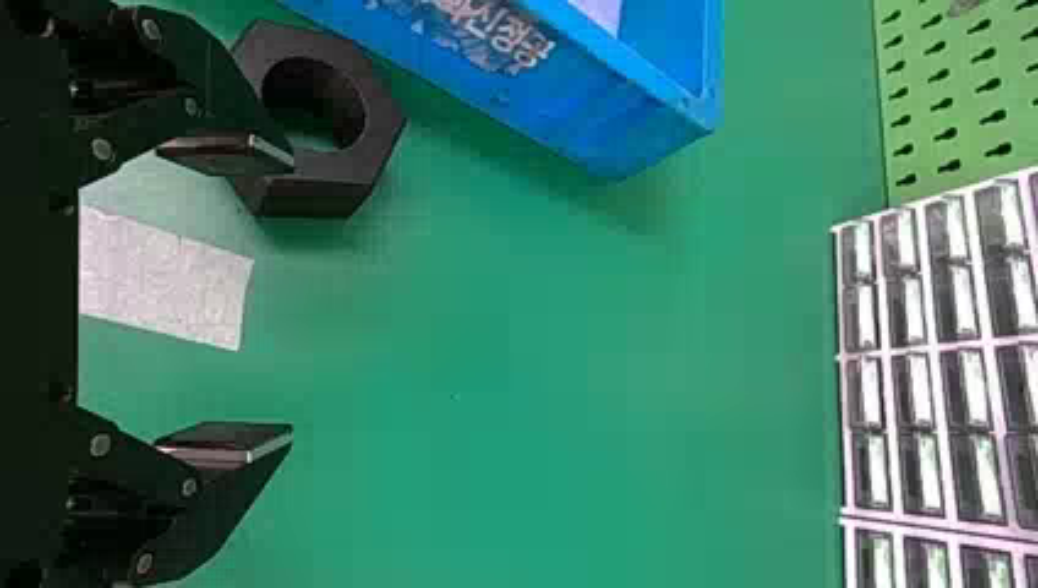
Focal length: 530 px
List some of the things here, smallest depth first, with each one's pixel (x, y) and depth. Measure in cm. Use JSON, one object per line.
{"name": "white paper sheet", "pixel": [133, 273], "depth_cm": 24.8}
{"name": "black hexagonal nut", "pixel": [321, 74], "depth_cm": 27.8}
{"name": "blue plastic crate", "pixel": [544, 69], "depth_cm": 34.3}
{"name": "green perforated panel", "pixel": [958, 89], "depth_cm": 70.6}

